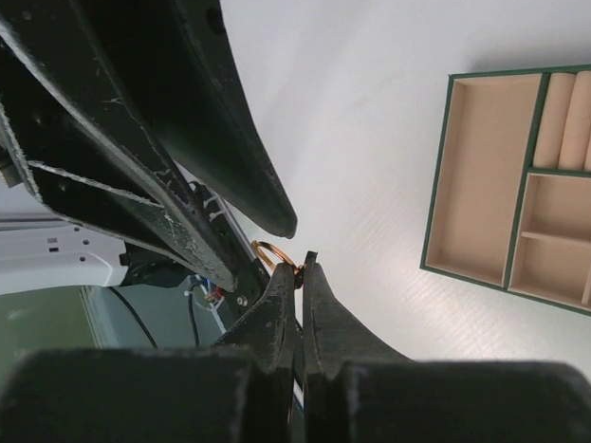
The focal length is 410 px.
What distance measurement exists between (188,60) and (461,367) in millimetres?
131

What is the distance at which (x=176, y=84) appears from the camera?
0.14 metres

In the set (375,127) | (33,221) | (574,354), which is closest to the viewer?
(574,354)

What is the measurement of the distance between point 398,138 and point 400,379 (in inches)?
14.20

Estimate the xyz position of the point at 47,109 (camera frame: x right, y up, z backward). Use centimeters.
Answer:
(-7.8, 3.5, -13.0)

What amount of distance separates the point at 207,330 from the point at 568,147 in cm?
50.0

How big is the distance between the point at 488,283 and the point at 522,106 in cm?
13.0

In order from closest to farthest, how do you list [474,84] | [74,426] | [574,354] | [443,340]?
[74,426]
[574,354]
[474,84]
[443,340]

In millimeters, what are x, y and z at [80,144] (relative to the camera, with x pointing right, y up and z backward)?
(-72, 26, -139)

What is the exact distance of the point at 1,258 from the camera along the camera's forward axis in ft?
1.25

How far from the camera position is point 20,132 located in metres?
0.13

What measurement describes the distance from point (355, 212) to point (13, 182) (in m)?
0.31

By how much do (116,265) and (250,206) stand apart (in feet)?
1.07

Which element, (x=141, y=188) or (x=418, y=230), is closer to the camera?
(x=141, y=188)

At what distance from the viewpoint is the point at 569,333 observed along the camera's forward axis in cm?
27.6

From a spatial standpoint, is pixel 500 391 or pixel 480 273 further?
pixel 480 273

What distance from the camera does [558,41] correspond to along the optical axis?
278 millimetres

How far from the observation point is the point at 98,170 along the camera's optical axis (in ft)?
0.44

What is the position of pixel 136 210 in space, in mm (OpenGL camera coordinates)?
(-56, 4, -146)

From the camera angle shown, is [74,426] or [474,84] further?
[474,84]

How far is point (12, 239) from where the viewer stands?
0.39 m

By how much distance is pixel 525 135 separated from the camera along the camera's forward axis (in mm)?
290

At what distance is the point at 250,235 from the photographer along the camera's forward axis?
1.765ft
